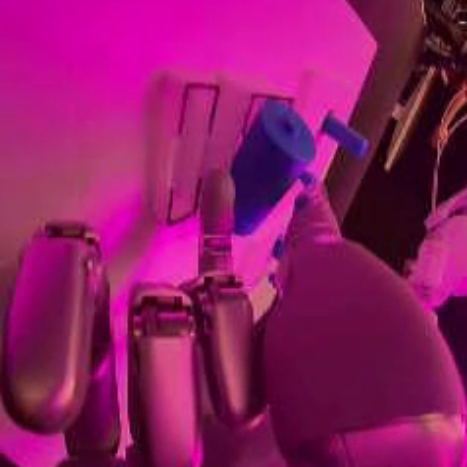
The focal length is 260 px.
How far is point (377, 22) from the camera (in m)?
0.23
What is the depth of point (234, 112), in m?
0.11
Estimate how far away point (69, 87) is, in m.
0.06
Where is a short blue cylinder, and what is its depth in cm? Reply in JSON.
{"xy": [277, 148], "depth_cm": 11.2}
